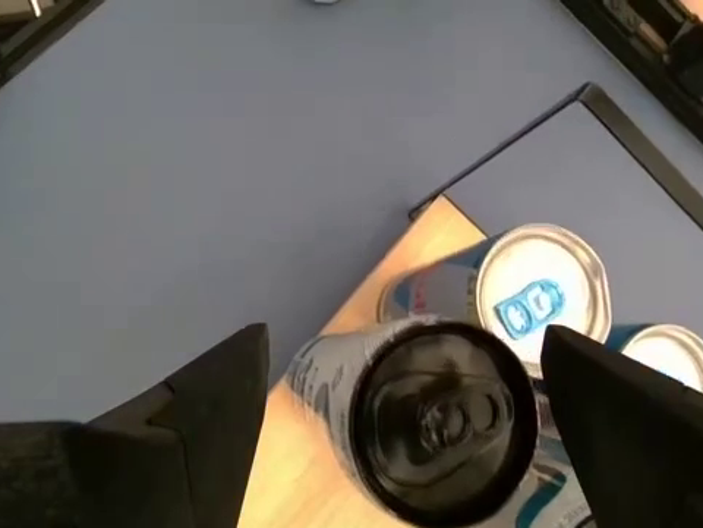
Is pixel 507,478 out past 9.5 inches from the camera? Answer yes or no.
no

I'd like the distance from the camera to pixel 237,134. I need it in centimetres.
32.8 centimetres

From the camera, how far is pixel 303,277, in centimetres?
32.8 centimetres

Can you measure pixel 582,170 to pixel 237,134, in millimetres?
273 millimetres

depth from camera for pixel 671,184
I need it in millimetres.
184 millimetres

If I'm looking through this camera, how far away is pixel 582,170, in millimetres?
384 millimetres

